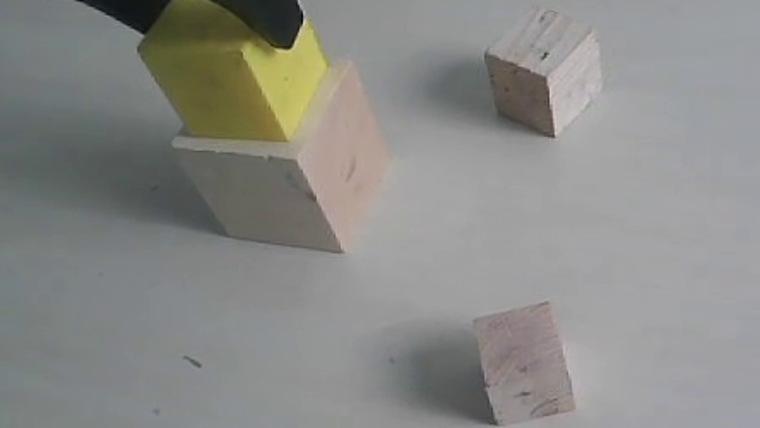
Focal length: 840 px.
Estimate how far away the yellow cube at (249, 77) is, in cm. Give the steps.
Physical span ≈ 8.8 cm
Endpoints: (139, 52), (314, 93)
Span in pixels = √((314 - 139)² + (93 - 52)²) = 180 px
Distance from the camera = focal length · physical span / span in pixels = 840 · 8.8 / 180 = 41.1 cm
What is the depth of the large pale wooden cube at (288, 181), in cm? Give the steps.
Physical span ≈ 10.9 cm
Endpoints: (216, 215), (382, 137)
Span in pixels = √((382 - 216)² + (215 - 137)²) = 183 px
Distance from the camera = focal length · physical span / span in pixels = 840 · 10.9 / 183 = 50.0 cm
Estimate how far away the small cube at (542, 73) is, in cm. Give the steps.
Physical span ≈ 7.8 cm
Endpoints: (500, 113), (591, 28)
Span in pixels = √((591 - 500)² + (113 - 28)²) = 125 px
Distance from the camera = focal length · physical span / span in pixels = 840 · 7.8 / 125 = 52.4 cm
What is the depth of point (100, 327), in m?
0.500
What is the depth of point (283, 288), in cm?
49.3
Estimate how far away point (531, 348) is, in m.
0.390
